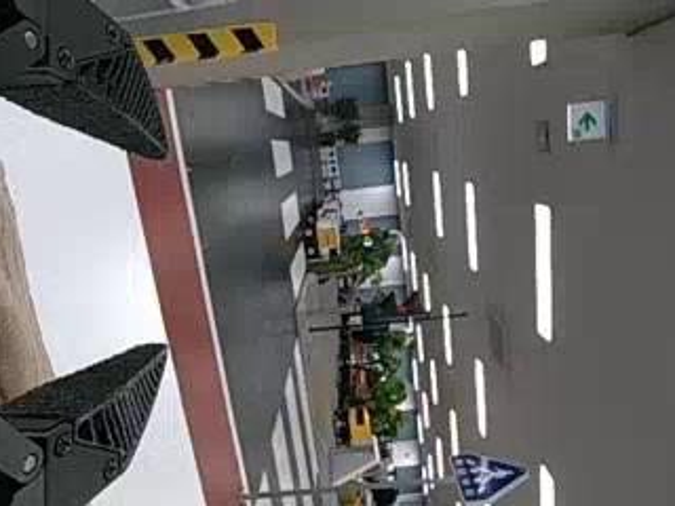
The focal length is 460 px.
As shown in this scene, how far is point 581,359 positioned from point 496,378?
262.8 centimetres

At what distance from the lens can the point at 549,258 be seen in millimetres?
3995

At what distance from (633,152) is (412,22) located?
168.3 cm

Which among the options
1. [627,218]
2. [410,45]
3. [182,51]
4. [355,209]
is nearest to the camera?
[182,51]

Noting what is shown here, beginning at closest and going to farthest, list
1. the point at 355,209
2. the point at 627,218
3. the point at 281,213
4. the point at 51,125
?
the point at 51,125
the point at 627,218
the point at 281,213
the point at 355,209

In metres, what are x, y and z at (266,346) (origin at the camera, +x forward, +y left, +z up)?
(4.720, 0.729, -0.968)

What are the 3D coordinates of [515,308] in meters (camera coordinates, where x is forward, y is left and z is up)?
(5.095, -1.990, -0.624)

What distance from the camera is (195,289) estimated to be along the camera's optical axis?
2.970m

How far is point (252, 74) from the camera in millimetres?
2442

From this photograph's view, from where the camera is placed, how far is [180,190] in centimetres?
287.7

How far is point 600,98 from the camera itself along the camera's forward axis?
2927 millimetres

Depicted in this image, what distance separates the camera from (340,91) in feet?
39.466

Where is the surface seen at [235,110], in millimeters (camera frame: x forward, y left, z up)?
(4576, 1028, 1432)

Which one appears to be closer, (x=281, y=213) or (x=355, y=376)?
(x=281, y=213)

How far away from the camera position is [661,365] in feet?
8.596

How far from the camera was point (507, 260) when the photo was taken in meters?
5.183

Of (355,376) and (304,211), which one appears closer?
(304,211)

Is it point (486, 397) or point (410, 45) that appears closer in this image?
point (410, 45)

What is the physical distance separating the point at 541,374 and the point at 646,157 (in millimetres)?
2678

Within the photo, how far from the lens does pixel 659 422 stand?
271.1 centimetres

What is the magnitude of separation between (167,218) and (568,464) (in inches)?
158.10

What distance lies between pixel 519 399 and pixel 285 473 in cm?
277.2

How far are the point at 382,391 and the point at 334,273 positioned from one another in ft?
11.562
